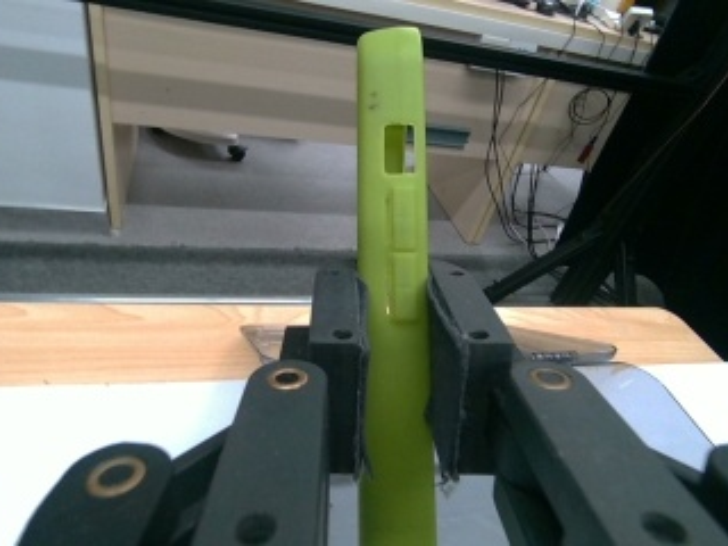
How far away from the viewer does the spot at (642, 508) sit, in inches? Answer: 1.9 in
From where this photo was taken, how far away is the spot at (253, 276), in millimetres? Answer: 1388 mm
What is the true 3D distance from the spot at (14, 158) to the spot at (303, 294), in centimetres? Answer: 80.6 cm
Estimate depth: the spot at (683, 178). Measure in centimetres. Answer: 132.5 cm
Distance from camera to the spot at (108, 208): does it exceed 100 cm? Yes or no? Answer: yes
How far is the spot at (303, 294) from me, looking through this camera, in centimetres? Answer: 138.1 cm
